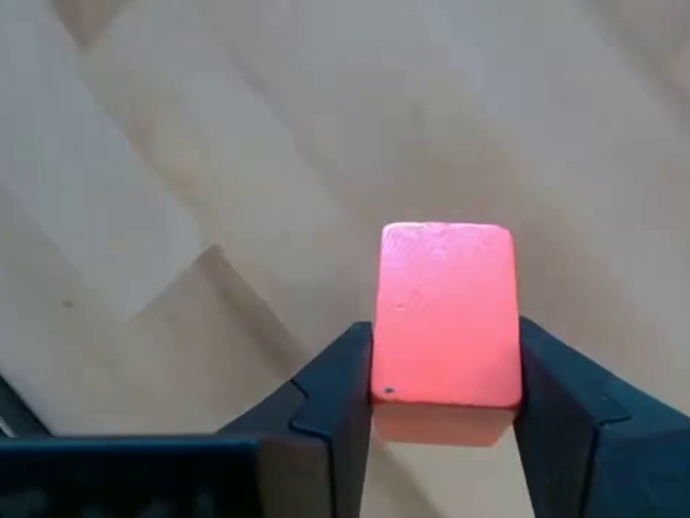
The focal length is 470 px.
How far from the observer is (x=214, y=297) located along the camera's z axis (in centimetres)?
15.4

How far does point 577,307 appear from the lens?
0.127 metres

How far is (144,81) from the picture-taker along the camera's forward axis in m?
0.149

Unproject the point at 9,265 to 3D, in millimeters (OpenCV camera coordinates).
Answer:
(-114, 2, 170)

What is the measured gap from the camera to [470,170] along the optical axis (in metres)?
0.129

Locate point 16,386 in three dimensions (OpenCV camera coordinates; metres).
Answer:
(-0.116, 0.045, 0.176)

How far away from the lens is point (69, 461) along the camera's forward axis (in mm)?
38

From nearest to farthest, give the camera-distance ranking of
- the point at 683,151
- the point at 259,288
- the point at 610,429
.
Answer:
the point at 610,429 → the point at 683,151 → the point at 259,288

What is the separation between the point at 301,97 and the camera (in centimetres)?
13.8

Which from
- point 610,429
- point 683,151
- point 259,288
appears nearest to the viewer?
point 610,429

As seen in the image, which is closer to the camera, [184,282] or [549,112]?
[549,112]

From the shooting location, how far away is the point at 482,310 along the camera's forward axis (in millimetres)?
89

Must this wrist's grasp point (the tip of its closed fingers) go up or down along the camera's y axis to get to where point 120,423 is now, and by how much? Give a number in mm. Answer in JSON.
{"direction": "down", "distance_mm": 38}

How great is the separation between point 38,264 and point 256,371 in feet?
0.275

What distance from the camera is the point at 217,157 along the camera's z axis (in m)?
0.147

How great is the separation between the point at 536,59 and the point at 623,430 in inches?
4.00

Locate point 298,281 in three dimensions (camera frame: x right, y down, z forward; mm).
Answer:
(-14, 7, 146)

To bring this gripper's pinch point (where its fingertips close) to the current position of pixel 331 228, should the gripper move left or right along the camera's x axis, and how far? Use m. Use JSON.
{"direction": "left", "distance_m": 0.025}

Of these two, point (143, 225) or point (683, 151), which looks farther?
point (143, 225)

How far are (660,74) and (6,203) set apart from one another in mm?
205

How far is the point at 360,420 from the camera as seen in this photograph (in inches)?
3.26

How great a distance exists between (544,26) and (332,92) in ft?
0.199

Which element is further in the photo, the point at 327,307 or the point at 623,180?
the point at 327,307

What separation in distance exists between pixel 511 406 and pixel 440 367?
0.015 m

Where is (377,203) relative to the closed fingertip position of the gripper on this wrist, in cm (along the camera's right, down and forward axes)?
(-1.2, -3.5, 3.0)

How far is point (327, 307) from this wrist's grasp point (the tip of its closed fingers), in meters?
0.046

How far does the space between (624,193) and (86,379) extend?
0.599ft
